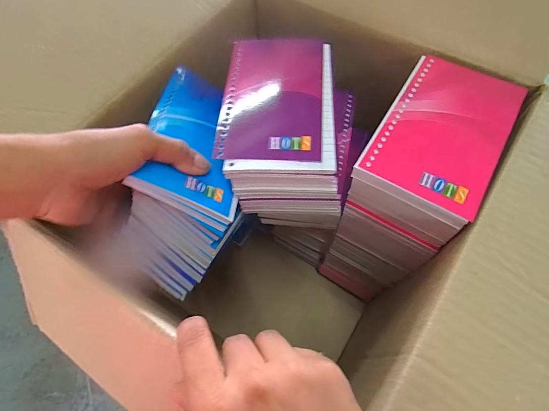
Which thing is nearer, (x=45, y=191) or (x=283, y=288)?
(x=45, y=191)

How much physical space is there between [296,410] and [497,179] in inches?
7.59

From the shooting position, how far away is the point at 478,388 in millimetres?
163

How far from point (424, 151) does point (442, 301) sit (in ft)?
0.344

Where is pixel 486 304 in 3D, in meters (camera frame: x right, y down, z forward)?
(0.119, 0.056, 0.179)

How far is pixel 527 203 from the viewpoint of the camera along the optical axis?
0.205 m

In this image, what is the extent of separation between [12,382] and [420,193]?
573 mm

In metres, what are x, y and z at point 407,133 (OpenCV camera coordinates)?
(0.098, -0.053, 0.234)

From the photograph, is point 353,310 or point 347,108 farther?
point 353,310

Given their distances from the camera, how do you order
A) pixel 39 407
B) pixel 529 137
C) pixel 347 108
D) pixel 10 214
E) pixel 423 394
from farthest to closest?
pixel 39 407 > pixel 347 108 > pixel 529 137 > pixel 10 214 > pixel 423 394

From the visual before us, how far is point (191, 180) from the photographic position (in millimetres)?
242

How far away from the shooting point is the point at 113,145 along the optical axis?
20.3 centimetres

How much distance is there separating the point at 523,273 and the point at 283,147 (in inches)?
6.62

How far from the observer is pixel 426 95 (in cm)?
24.9

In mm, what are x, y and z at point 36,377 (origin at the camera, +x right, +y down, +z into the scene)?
(-333, 240, 445)

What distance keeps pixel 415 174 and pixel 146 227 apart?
0.700 ft

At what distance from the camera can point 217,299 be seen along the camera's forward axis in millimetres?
464

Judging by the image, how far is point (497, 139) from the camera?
228mm

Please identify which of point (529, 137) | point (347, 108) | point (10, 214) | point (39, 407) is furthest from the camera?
point (39, 407)

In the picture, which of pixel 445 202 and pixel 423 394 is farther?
pixel 445 202

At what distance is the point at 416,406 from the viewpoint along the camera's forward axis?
160 mm

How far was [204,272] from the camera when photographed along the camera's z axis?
0.278 meters

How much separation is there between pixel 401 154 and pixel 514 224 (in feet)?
0.266
